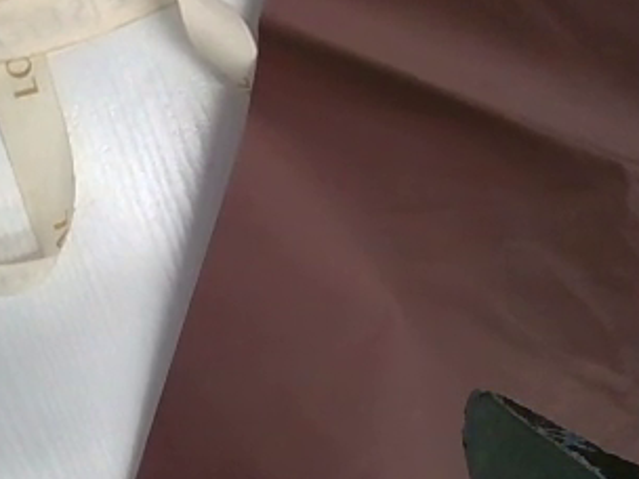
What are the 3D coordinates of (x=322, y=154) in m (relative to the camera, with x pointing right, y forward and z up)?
(0.001, 0.355, 0.035)

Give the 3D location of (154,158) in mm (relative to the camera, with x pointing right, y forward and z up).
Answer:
(-66, 329, 32)

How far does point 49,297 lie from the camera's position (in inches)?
12.40

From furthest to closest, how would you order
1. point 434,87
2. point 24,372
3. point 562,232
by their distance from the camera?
point 562,232 → point 434,87 → point 24,372

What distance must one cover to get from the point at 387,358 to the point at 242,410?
0.232 feet

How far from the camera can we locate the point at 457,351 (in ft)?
1.267

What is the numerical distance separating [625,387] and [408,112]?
0.181m

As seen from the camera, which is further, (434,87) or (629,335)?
(629,335)

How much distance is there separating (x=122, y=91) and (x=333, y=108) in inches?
3.48

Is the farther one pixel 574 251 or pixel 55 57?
pixel 574 251

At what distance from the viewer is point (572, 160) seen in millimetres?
405

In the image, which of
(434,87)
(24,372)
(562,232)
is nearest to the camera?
(24,372)

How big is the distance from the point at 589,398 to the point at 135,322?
0.752 feet

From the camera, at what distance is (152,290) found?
1.086ft

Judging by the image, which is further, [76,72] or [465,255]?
[465,255]

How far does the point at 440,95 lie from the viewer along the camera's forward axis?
0.375 metres

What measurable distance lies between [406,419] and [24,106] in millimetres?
213

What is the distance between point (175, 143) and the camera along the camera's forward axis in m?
0.332

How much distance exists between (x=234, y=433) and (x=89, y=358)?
7.1 centimetres

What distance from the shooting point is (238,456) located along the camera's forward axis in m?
0.347

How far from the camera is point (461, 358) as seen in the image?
0.387m

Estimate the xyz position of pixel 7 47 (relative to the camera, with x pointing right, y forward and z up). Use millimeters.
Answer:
(-116, 304, 72)

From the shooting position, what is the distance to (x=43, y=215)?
1.022ft
